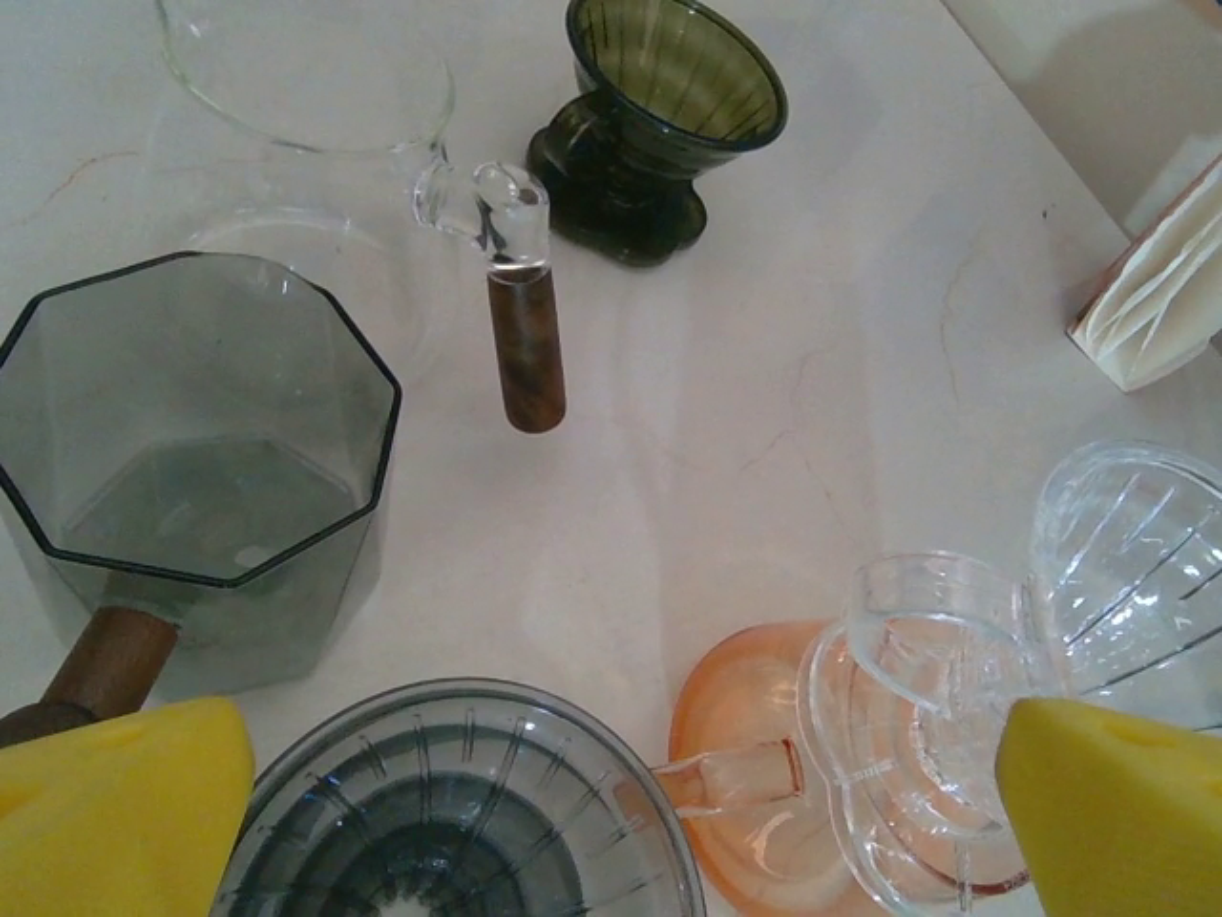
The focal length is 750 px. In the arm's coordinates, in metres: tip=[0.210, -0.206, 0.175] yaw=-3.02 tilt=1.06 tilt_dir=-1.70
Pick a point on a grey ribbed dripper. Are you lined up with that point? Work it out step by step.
Grey ribbed dripper: pixel (459, 822)
Where the gripper would land if lowered vertically: (434, 835)
Error right in the image ≈ 0.005 m
Error up in the image ≈ 0.002 m
Image right, in the arm's axes = (cos(yaw), sin(yaw)) = (cos(-3.02), sin(-3.02)) = (-0.993, -0.121)
Image up, in the arm's axes = (-sin(yaw), cos(yaw)) = (0.121, -0.993)
Move = error right * image right + error up * image up = 0.005 * (-0.993, -0.121) + 0.002 * (0.121, -0.993) = (-0.005, -0.003) m
Target = tip + move = (0.210, -0.206) + (-0.005, -0.003) = (0.205, -0.209) m
Length of the move = sqrt((-0.005)^2 + (-0.003)^2) = 0.006 m
Lined up (within 0.02 m)? 0.006 < 0.02, so yes
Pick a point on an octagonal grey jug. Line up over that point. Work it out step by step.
Octagonal grey jug: pixel (189, 442)
Where the gripper would land if lowered vertically: (434, 835)
Error right in the image ≈ -0.089 m
Error up in the image ≈ 0.118 m
Image right, in the arm's axes = (cos(yaw), sin(yaw)) = (cos(-3.02), sin(-3.02)) = (-0.993, -0.121)
Image up, in the arm's axes = (-sin(yaw), cos(yaw)) = (0.121, -0.993)
Move = error right * image right + error up * image up = -0.089 * (-0.993, -0.121) + 0.118 * (0.121, -0.993) = (0.103, -0.106) m
Target = tip + move = (0.210, -0.206) + (0.103, -0.106) = (0.313, -0.312) m
Length of the move = sqrt(0.103^2 + (-0.106)^2) = 0.148 m
Lined up before moving (within 0.02 m)? 0.148 >= 0.02, so no
